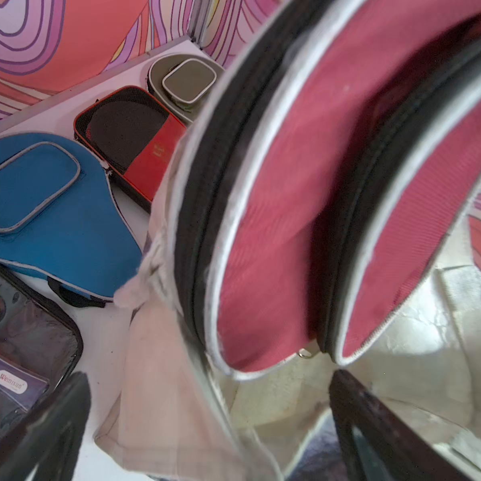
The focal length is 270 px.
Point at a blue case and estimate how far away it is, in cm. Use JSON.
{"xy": [31, 207], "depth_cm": 36.6}
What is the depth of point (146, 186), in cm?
44.5
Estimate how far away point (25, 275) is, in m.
0.362
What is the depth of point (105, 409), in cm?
33.4
